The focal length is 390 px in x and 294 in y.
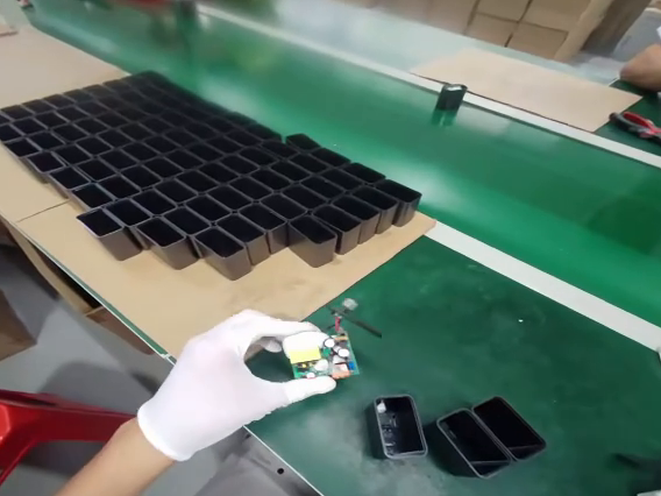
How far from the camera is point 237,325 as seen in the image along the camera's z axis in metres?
0.288

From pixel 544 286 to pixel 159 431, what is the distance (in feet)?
1.410

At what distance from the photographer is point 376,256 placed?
46.8 cm

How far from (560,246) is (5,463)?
943 mm

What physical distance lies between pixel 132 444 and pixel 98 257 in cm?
29.3

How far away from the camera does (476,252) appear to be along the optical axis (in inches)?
19.02

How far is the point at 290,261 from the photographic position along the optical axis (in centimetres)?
45.0

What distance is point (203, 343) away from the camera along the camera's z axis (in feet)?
0.899

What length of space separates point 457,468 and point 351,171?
432 millimetres

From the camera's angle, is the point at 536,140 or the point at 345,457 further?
the point at 536,140

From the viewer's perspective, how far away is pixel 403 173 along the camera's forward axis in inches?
26.86

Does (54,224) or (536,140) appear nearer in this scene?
(54,224)

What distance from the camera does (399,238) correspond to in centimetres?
49.1

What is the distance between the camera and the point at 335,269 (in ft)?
1.465

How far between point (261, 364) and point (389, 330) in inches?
5.38

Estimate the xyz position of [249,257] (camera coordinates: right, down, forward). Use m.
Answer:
(-0.092, 0.016, 0.438)

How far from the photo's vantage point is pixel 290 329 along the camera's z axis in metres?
0.295

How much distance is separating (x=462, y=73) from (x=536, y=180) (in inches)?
16.96

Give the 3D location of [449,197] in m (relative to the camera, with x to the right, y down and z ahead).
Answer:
(0.189, -0.103, 0.638)

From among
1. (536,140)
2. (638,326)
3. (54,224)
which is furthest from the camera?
(536,140)

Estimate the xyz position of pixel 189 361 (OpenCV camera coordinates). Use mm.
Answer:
(-102, 109, 266)

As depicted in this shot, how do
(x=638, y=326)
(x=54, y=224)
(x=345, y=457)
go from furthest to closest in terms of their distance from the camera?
(x=54, y=224)
(x=638, y=326)
(x=345, y=457)
